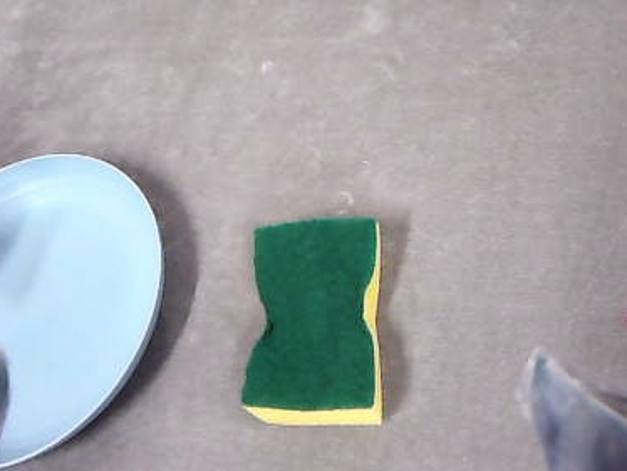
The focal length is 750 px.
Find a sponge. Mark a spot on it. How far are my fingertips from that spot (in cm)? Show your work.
Where the fingertips would meet: pixel (272, 371), depth: about 13.4 cm
Sponge: pixel (314, 374), depth: about 35.7 cm
Ahead = object depth - fingertip depth = 35.7 - 13.4 = 22.3 cm
Right of the fingertips: about 2.0 cm
Down from the fingertips: about 4.5 cm
Straight-line distance = sqrt(ahead^2 + right^2 + down^2) = sqrt(22.3^2 + 2.0^2 + 4.5^2) = 22.8 cm
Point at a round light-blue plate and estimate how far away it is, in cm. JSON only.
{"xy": [49, 243], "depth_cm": 48.7}
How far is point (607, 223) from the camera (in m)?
0.38
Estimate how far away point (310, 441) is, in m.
0.38
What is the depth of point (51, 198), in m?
0.50
